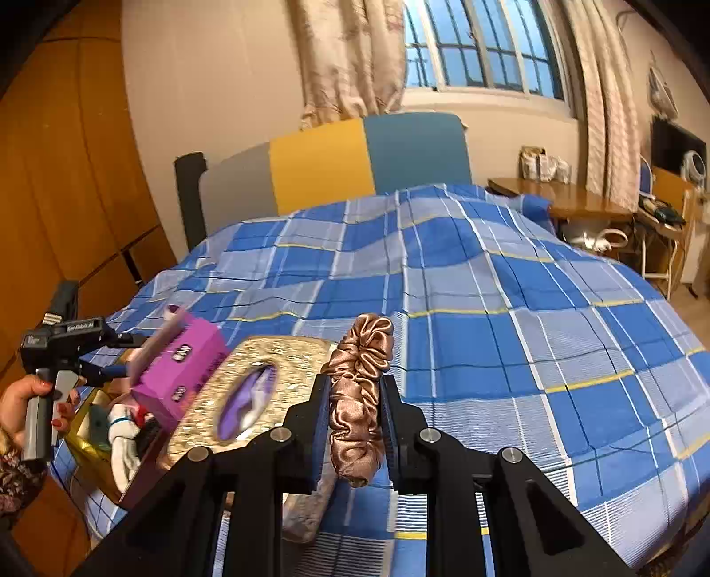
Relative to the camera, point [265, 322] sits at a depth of 46 centimetres.
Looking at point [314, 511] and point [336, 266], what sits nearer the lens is point [314, 511].
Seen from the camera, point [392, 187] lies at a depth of 91 centimetres.
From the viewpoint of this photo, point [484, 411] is 26 centimetres away.
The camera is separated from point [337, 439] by 10 centimetres.
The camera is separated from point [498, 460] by 6 centimetres.
